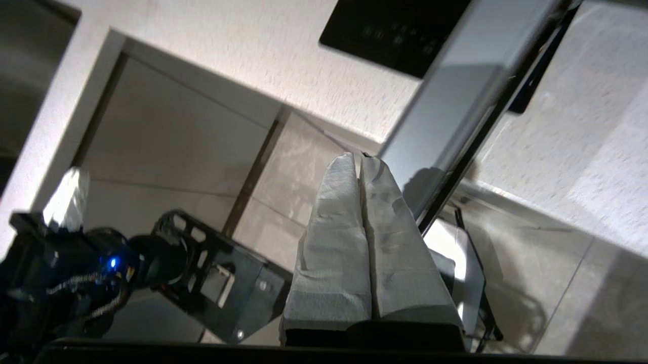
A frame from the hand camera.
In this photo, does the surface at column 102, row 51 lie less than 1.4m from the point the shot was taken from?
yep
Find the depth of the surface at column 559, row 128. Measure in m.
0.374
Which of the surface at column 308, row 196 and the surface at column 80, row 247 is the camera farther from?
surface at column 308, row 196
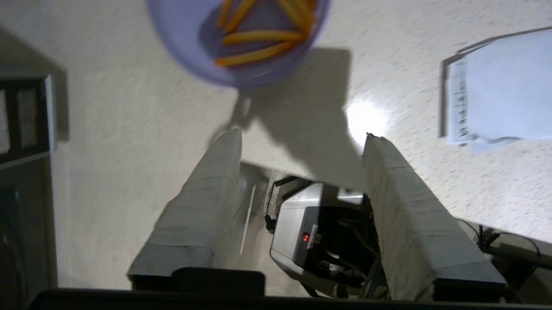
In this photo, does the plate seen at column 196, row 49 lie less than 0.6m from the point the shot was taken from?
yep
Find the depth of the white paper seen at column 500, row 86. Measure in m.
0.276
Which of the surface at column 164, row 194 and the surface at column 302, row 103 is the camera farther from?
surface at column 164, row 194
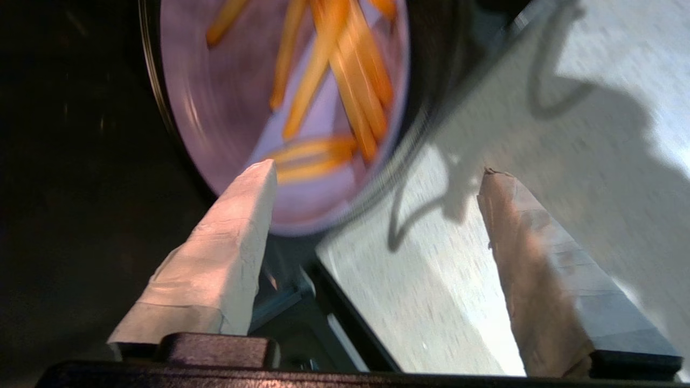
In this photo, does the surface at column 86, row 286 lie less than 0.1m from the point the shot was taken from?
nope
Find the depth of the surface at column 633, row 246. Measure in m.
0.180
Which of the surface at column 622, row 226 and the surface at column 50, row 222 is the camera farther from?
surface at column 50, row 222
